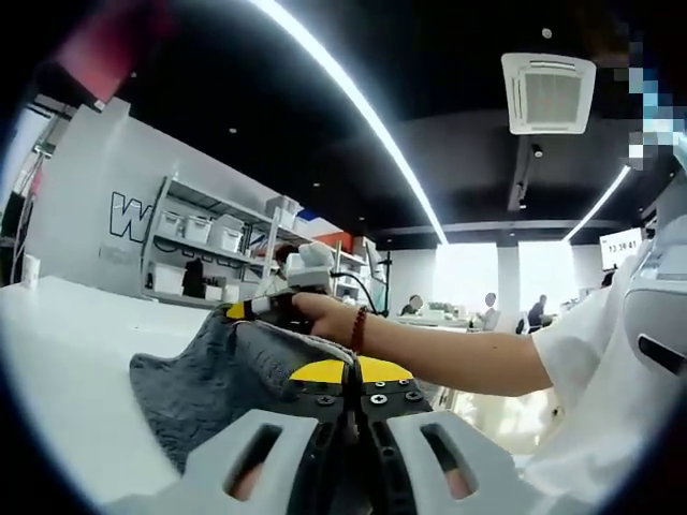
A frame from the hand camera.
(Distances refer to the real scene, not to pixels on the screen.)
Query: how far between pixel (476,144) and pixel (386,281)
Result: around 7.0 ft
Query: What distance separates pixel (528,325) from pixel (510,302)?
Result: around 4.0 ft
Query: What's the depth to pixel (510,302)?
Result: around 15.3 ft
Query: What's the distance to pixel (469,143) from the camera position?
Result: around 7.7 ft
Query: what depth is pixel (400,187) at
Result: around 11.8 ft
Query: how far is it pixel (382,275) to pixel (469,143)
Result: around 6.7 ft
Query: What's the distance from my viewpoint to pixel (528,325)?
Result: around 11.5 ft
